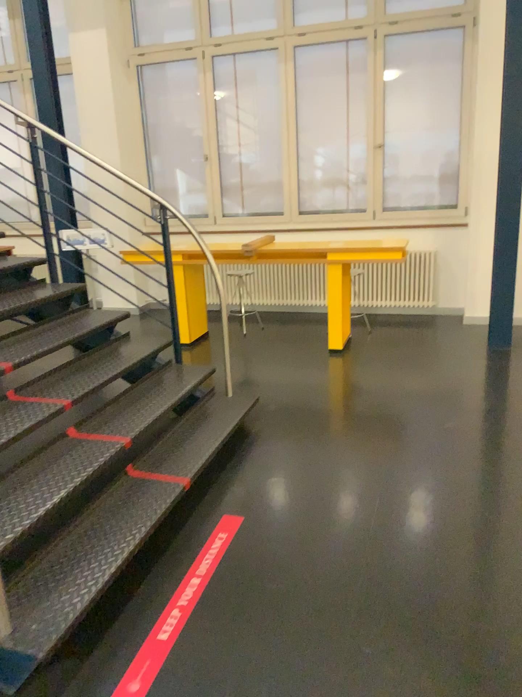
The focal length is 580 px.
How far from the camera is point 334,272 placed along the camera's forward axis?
4.73 metres

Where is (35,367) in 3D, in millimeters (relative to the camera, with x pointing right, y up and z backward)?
(-1150, -137, -2955)

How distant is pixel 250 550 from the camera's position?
7.77 feet

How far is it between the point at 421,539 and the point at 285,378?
2.04 meters

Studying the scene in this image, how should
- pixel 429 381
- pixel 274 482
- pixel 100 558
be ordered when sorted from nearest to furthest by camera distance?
pixel 100 558 → pixel 274 482 → pixel 429 381

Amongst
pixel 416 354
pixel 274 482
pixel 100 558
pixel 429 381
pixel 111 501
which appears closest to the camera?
pixel 100 558

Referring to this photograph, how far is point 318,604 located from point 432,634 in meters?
0.39

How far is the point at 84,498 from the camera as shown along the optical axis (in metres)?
2.46

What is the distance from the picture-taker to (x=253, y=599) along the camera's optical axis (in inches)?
82.3

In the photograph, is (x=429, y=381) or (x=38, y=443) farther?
(x=429, y=381)

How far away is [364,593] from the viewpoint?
2.08 meters

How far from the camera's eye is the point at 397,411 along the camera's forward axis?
3.63 meters

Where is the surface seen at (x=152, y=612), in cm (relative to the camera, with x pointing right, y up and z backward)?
(-38, -96, -204)

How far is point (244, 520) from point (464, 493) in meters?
1.03

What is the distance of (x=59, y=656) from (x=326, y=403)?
7.60 feet

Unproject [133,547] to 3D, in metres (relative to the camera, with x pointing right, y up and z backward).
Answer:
(-0.47, -0.77, -2.16)

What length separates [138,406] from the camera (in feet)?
10.1

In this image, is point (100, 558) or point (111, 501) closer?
point (100, 558)

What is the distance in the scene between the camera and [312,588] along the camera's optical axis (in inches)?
83.7

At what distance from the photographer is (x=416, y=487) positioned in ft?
9.01

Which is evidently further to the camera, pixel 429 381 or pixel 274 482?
pixel 429 381

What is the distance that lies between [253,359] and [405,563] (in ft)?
8.66

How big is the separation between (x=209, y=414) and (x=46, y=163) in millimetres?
1960
